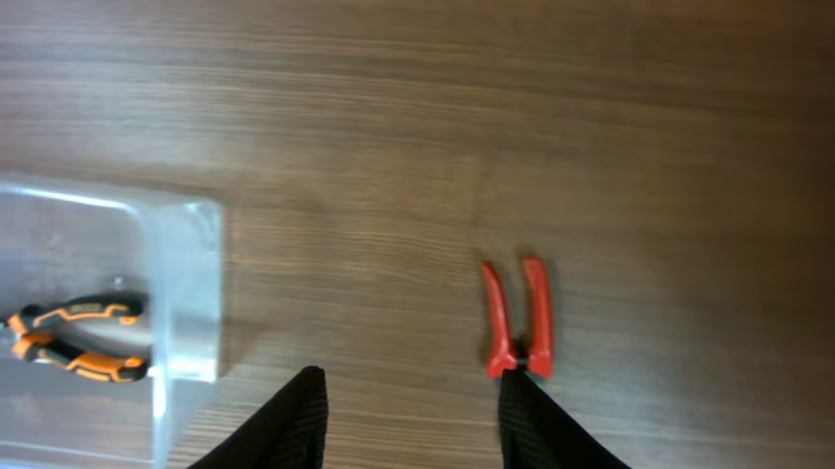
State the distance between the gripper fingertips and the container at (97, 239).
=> roughly 34.8 cm
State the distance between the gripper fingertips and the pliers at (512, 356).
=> roughly 25.8 cm
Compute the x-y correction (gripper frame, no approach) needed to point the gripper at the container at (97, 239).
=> left by 25.3 cm and down by 7.2 cm
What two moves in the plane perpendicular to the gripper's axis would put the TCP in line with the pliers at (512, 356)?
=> right by 7.6 cm and down by 15.6 cm
